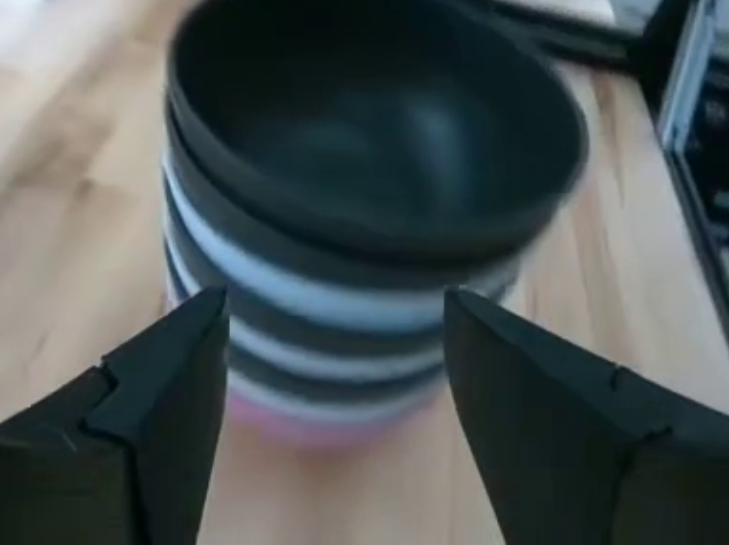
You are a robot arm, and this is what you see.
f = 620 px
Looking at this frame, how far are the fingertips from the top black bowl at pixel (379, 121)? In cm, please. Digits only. 18.7
